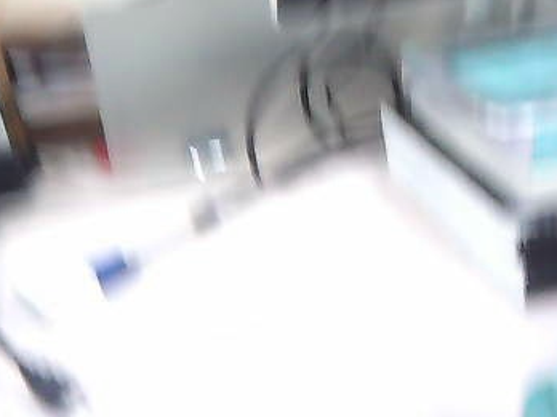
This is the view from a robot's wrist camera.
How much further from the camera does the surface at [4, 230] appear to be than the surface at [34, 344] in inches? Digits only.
4.5

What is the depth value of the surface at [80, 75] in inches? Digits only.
23.6

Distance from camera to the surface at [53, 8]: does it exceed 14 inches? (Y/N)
Y

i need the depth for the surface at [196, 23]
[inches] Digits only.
21.6

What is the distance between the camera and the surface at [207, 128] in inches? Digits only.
23.5

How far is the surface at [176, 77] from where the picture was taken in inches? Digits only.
22.3

